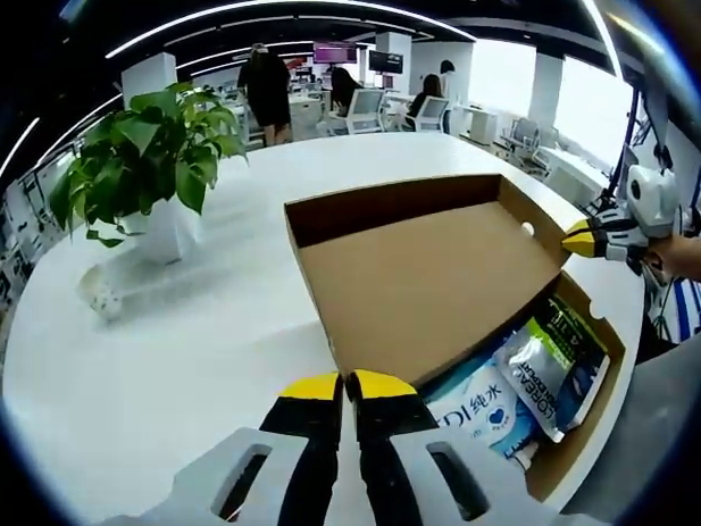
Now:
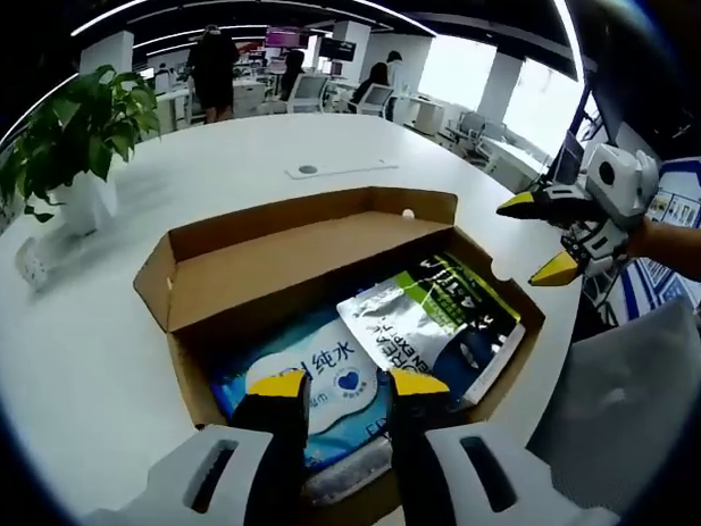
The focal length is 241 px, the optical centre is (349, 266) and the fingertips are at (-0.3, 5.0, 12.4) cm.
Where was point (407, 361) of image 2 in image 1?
[541, 396]
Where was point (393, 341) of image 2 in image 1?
[532, 380]
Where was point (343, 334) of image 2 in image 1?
[493, 378]
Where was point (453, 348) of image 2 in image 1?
[568, 381]
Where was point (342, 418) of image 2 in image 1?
[490, 447]
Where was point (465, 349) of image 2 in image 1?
[575, 381]
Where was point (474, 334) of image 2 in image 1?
[580, 368]
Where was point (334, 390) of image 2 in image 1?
[486, 425]
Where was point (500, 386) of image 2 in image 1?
[596, 408]
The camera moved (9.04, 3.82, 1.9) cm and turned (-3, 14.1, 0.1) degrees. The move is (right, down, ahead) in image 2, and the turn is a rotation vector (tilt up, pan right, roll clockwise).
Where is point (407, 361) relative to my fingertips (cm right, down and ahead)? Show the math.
Same point in image 1: (541, 396)
Lens distortion: too large to triangulate
Depth ~ 16.4 cm
Right of the camera ~ 4.3 cm
Down from the camera ~ 7.0 cm
From the fingertips = (right, down, depth) - fingertips = (4.3, 7.0, 16.4) - (-0.3, 5.0, 12.4) = (4.6, 2.0, 4.0) cm
Between the fingers? no
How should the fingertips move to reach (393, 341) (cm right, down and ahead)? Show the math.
Same point in image 1: (532, 380)
Lens distortion: too large to triangulate
Depth ~ 17.4 cm
Right of the camera ~ 3.4 cm
Down from the camera ~ 5.7 cm
From the fingertips = (right, down, depth) - fingertips = (3.4, 5.7, 17.4) - (-0.3, 5.0, 12.4) = (3.7, 0.7, 5.0) cm
Between the fingers? no
